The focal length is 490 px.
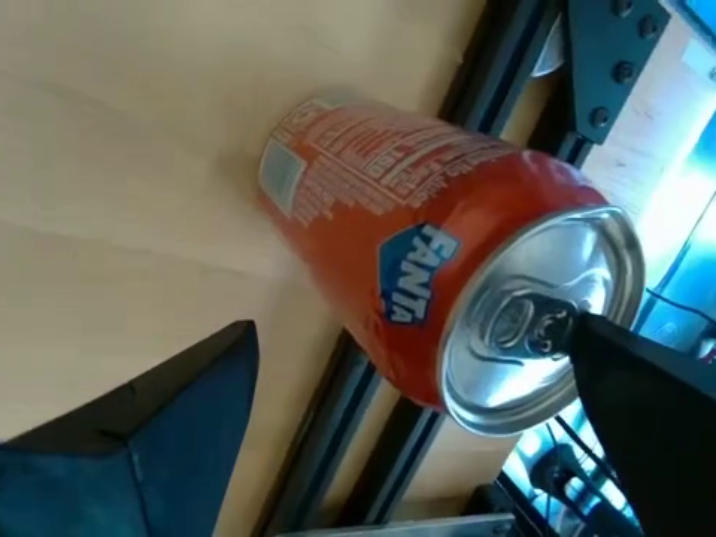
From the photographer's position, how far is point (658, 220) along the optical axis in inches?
10.45

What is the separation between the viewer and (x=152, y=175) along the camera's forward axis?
168mm

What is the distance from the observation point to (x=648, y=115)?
22.3cm

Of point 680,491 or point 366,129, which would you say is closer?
point 680,491

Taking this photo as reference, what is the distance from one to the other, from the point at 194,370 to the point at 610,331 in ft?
0.26

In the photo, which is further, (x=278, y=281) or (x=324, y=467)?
(x=324, y=467)

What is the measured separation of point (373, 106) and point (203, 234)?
80mm

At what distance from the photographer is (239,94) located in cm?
16.7

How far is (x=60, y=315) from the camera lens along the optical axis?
0.18 meters

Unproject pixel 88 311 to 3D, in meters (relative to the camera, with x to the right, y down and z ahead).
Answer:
(-0.099, 0.016, 0.180)

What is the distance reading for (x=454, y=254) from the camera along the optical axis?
0.299 feet

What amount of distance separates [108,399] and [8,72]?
123 mm

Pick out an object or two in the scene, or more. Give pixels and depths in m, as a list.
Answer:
- Fanta can (440, 291): 0.092 m

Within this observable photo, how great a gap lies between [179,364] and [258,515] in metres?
0.22

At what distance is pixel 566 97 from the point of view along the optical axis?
20.3cm

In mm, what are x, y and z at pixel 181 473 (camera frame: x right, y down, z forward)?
(-26, 31, 73)

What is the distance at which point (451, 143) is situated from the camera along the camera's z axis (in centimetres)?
11.0

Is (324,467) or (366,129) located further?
(324,467)
